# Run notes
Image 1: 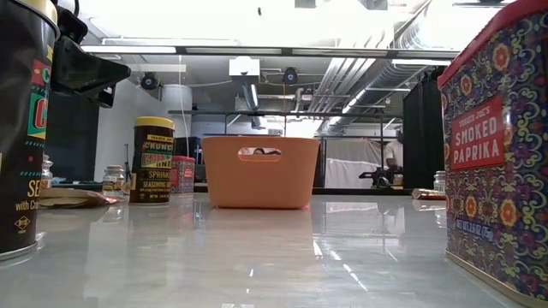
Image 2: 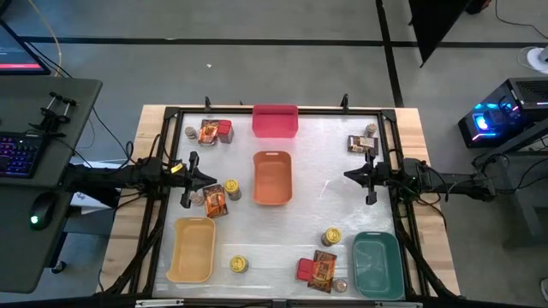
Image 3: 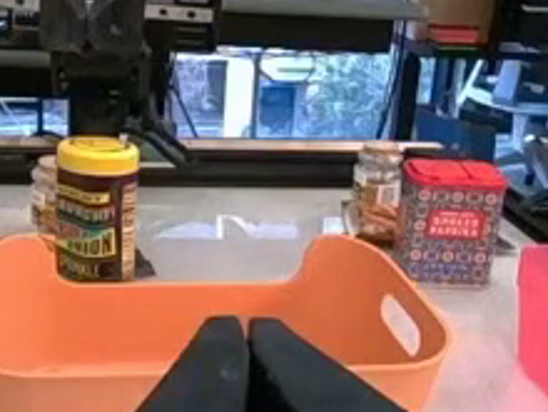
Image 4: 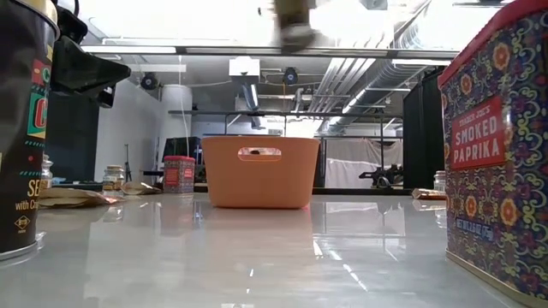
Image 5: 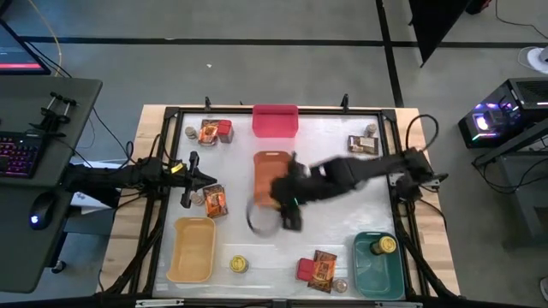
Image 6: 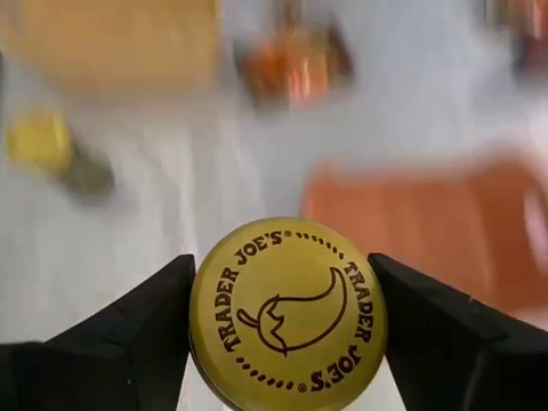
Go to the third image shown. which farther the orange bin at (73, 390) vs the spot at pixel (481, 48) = the spot at pixel (481, 48)
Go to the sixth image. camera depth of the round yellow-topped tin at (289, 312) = 9.0 cm
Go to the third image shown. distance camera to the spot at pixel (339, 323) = 44.2 cm
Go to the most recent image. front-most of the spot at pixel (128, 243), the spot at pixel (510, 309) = the spot at pixel (510, 309)
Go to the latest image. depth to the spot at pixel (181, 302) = 8.3 cm
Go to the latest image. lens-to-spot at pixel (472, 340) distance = 6.4 cm
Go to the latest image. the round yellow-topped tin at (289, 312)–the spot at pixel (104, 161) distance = 32.7 cm
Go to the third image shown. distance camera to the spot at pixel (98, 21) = 48.9 cm
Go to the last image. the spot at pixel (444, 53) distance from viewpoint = 42.9 cm
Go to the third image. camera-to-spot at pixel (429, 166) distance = 58.8 cm
